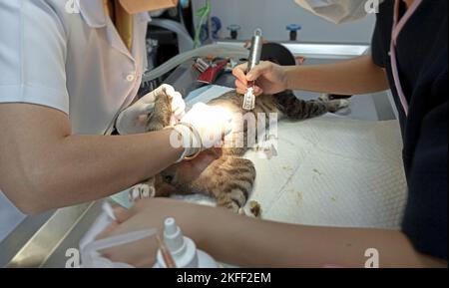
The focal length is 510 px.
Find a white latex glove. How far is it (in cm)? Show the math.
Position in the image: (147, 107)
Edges: (116, 127), (180, 94)
Span in pixels = √((180 − 116)² + (127 − 94)²) = 72 px
Real span ≈ 13.0 cm
Distance from the camera = focal length × real span / span in pixels = 510 × 13.0 / 72 = 92.1 cm
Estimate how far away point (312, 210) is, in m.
0.75
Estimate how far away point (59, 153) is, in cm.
64.5
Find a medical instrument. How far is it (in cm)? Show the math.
Position in the image: (250, 66)
Edges: (247, 110), (258, 29)
Span in pixels = √((258 − 247)² + (110 − 29)²) = 82 px
Real span ≈ 14.3 cm
Distance from the camera = focal length × real span / span in pixels = 510 × 14.3 / 82 = 88.9 cm
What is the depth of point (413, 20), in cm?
61.1
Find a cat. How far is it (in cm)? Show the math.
Position in the image: (227, 160)
Edges: (136, 188), (347, 101)
Span in pixels = √((347 − 136)² + (188 − 101)²) = 228 px
Real span ≈ 38.9 cm
Distance from the camera = focal length × real span / span in pixels = 510 × 38.9 / 228 = 87.0 cm
